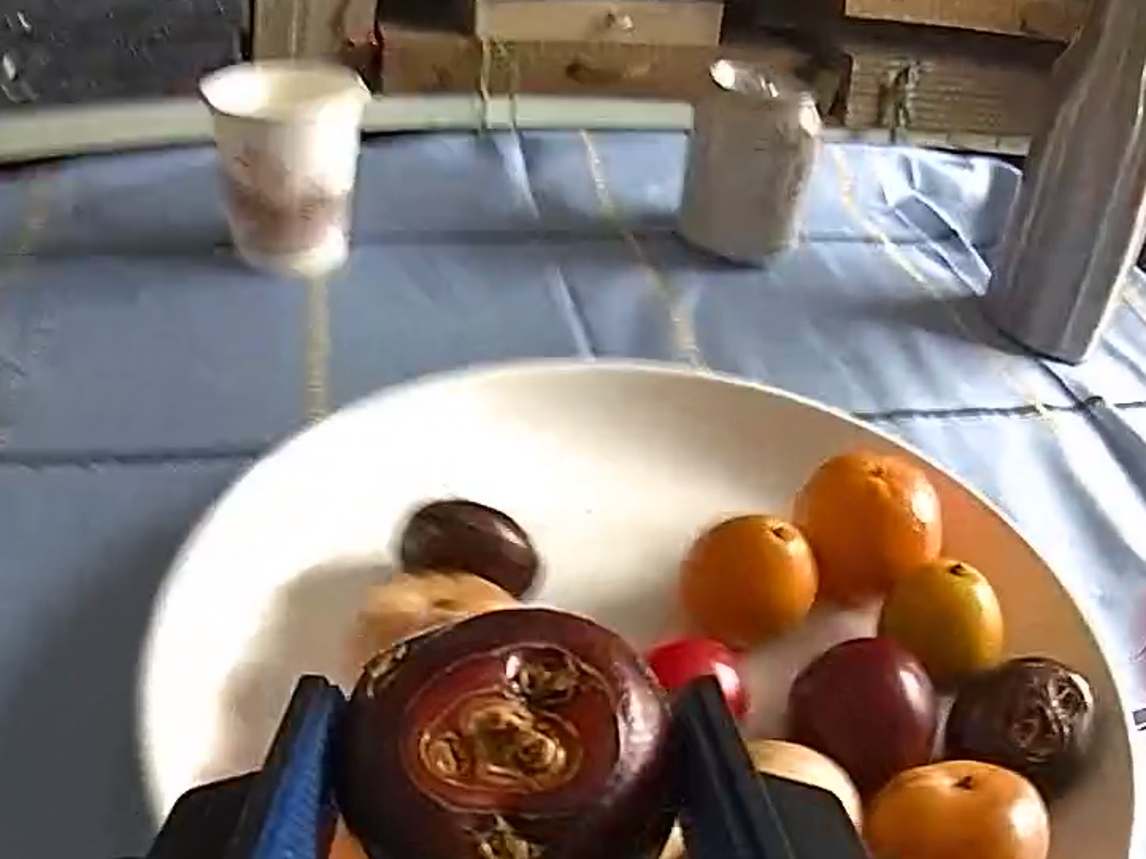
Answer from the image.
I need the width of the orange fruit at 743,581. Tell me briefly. I'd estimate 3.8 cm.
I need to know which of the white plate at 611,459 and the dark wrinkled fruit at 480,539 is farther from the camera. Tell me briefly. The white plate is the more distant one.
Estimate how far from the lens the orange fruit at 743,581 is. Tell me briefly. The depth is 25.5 cm.
